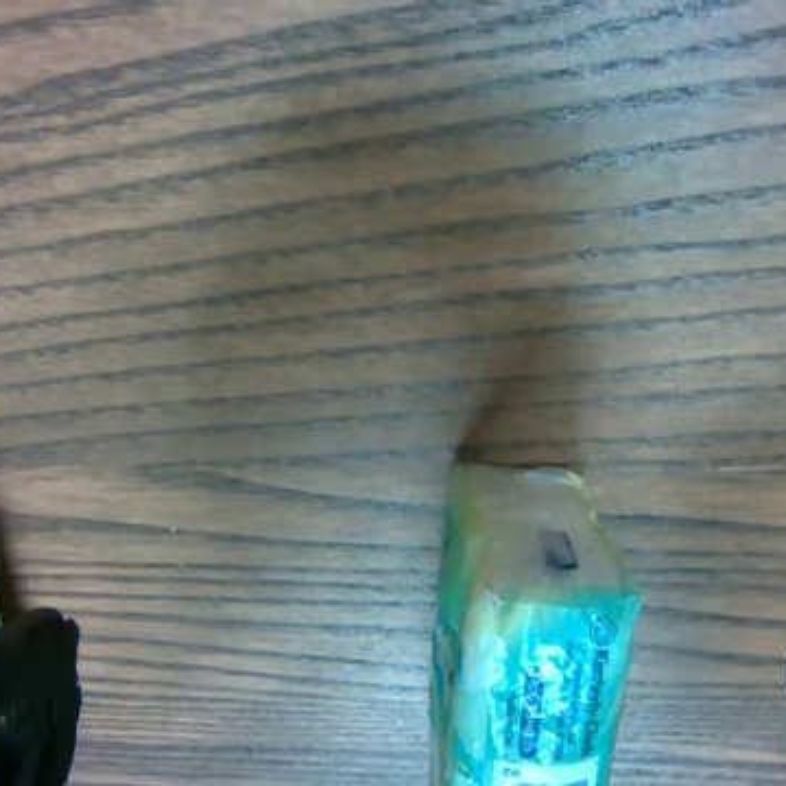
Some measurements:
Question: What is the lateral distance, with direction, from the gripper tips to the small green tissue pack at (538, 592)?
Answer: right 12 mm

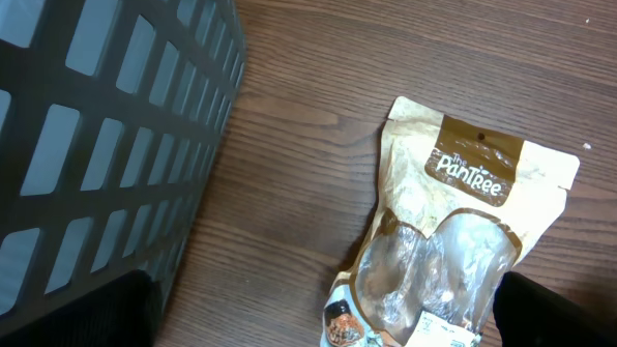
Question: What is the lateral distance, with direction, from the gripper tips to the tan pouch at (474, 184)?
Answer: right 130 mm

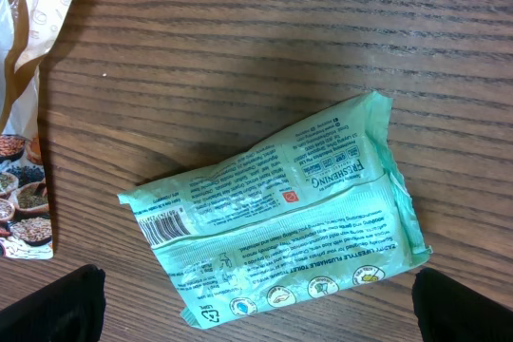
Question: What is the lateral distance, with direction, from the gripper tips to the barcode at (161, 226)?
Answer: left 46 mm

